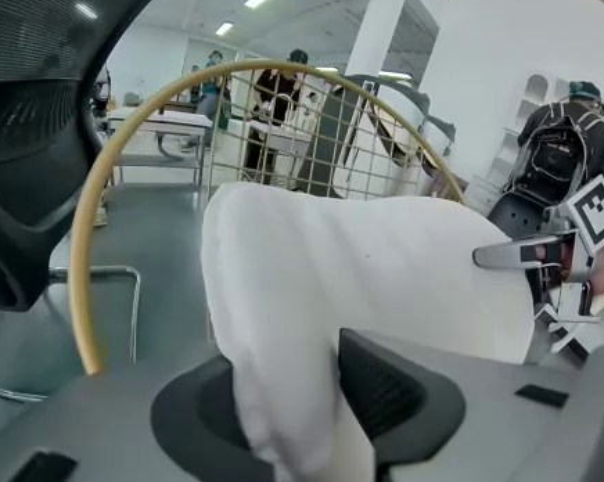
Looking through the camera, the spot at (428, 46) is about 223 cm away.
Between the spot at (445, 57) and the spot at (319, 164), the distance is 208 cm.
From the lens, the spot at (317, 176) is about 147 cm away.
